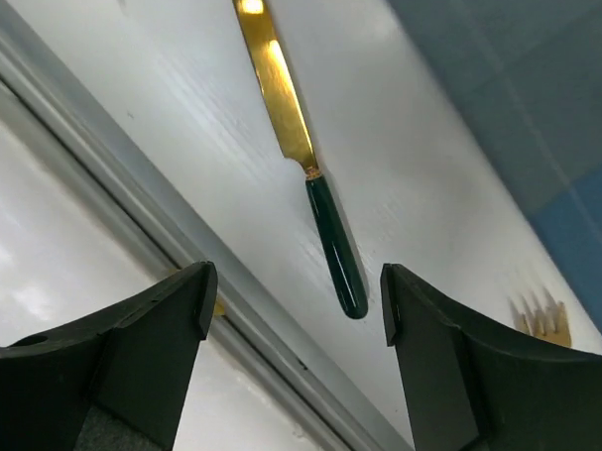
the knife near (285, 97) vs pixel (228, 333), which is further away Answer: pixel (228, 333)
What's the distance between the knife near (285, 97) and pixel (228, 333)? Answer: around 14.5 centimeters
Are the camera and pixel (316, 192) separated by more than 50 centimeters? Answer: no
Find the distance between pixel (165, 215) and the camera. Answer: around 21.9 centimeters
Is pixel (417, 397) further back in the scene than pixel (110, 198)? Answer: no
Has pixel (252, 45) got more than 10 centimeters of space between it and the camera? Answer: yes
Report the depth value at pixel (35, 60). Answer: around 19.6 centimeters
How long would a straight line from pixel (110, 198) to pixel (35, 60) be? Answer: around 7.7 centimeters
